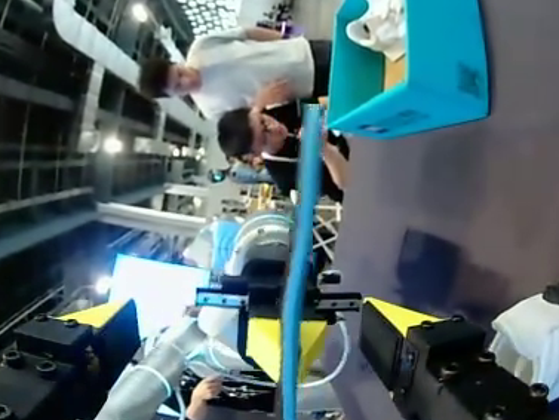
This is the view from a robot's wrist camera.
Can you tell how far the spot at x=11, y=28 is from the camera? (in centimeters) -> 285.3 cm.
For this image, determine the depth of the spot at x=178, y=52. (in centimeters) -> 719.3 cm.
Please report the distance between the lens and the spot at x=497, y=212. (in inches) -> 12.7 in.
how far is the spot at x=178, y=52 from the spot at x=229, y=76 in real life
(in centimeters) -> 723.8 cm.
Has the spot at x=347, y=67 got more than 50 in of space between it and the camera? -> No.
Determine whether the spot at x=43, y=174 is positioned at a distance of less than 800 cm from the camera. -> Yes.
